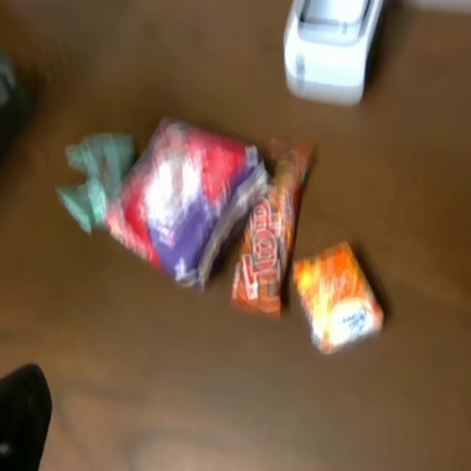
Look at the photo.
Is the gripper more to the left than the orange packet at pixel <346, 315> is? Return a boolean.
true
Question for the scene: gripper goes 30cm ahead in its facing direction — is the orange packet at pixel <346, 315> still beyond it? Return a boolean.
false
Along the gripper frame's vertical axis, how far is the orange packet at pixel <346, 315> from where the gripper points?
down: 13.1cm
